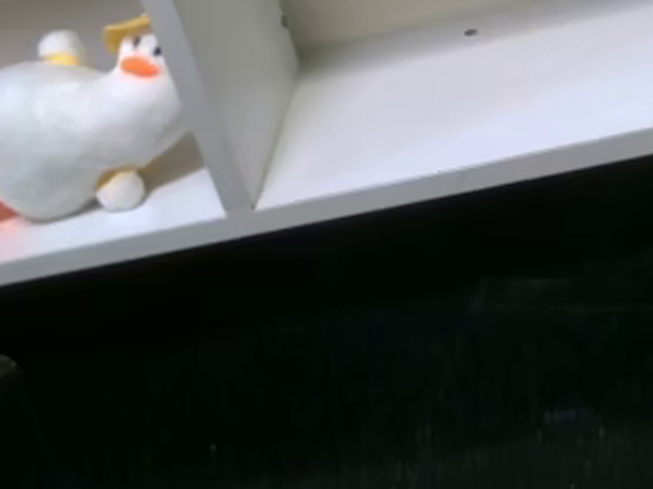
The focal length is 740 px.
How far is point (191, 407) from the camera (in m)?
0.35
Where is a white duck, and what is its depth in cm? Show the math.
Position in the image: (72, 124)
Endpoints: (16, 65), (48, 219)
Apparent span = √((48 − 16)² + (219 − 65)²) = 157 px
Physical span ≈ 7.5 cm
Distance = focal length × physical span ÷ apparent span = 740 × 7.5 ÷ 157 = 35.4 cm
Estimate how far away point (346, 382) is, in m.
0.34
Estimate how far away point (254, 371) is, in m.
0.36
